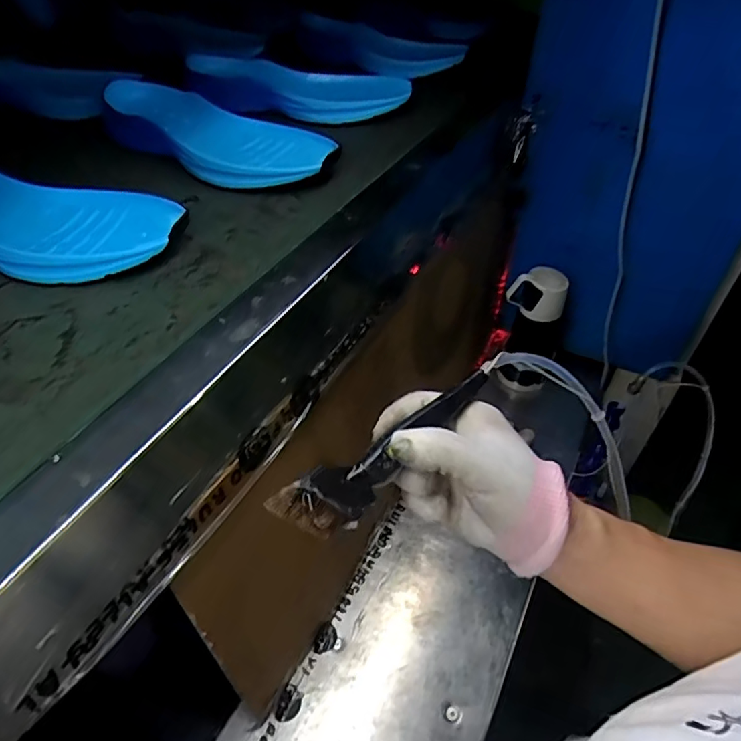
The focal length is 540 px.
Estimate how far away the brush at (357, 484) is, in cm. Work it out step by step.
Edges: (265, 507), (493, 368)
True size across the line of sight: about 14.9 cm
Size in pixels = sqrt((493 - 265)^2 + (507 - 368)^2) = 267 px
Depth = focal length * true size / size in pixels = 540 * 14.9 / 267 = 30.1 cm
